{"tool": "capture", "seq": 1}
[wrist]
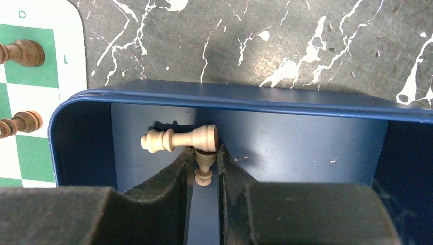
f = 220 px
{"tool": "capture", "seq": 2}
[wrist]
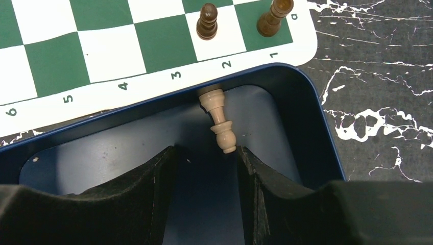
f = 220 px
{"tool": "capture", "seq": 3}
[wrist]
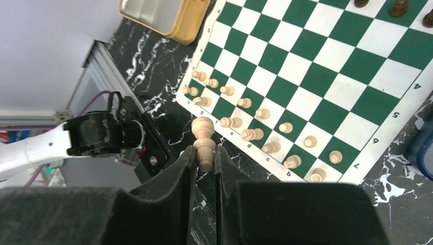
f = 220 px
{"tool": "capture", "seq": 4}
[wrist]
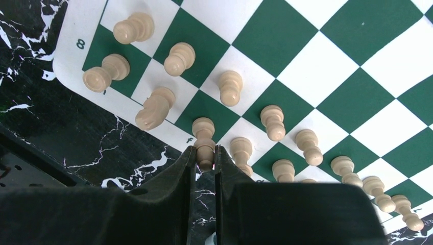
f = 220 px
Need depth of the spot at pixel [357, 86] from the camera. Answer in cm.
Relative to the camera, the spot at pixel [357, 86] sits at a depth of 14.5 cm.
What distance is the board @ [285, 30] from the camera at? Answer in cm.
Measured from the camera, the board @ [285, 30] is 13.1 cm away.
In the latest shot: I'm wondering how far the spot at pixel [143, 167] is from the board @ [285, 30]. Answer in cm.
Taking depth into account, the board @ [285, 30] and the spot at pixel [143, 167] are 16.0 cm apart.
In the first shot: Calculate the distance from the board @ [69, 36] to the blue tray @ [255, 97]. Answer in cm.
In the real scene, the board @ [69, 36] and the blue tray @ [255, 97] are separated by 12.5 cm, point to point.
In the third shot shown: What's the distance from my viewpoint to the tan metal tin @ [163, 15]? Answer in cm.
Along the camera's viewing axis, the tan metal tin @ [163, 15] is 46.2 cm out.
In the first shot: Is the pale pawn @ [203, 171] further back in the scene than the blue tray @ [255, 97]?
Yes.
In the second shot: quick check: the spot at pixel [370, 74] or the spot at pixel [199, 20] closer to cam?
Weighing the spot at pixel [370, 74] against the spot at pixel [199, 20] for camera distance, the nearer is the spot at pixel [199, 20].
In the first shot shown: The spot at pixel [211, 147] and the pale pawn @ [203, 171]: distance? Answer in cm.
The actual distance between the spot at pixel [211, 147] and the pale pawn @ [203, 171] is close to 2.1 cm.
